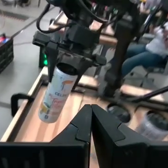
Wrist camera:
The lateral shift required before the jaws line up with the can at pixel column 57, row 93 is 6 centimetres to the left.
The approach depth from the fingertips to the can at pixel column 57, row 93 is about 23 centimetres.
